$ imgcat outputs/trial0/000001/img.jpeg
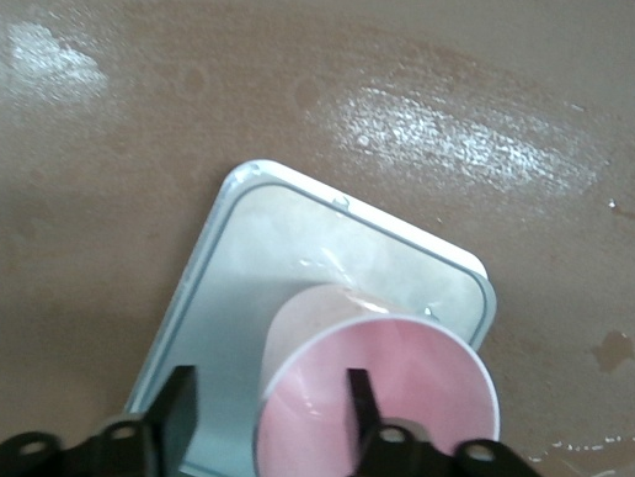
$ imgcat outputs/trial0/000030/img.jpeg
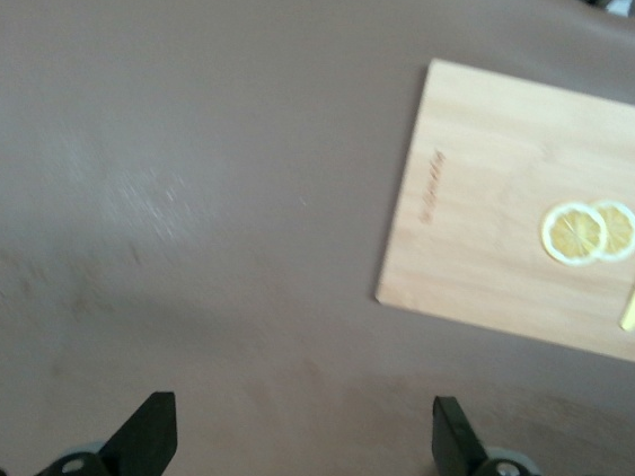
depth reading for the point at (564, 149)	41.3 cm
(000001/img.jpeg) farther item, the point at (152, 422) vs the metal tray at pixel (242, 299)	the metal tray at pixel (242, 299)
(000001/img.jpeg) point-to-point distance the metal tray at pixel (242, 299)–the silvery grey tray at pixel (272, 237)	3.1 cm
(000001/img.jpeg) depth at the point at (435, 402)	18.9 cm
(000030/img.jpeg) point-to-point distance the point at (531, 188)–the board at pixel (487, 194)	4.3 cm
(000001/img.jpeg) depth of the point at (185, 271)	22.2 cm
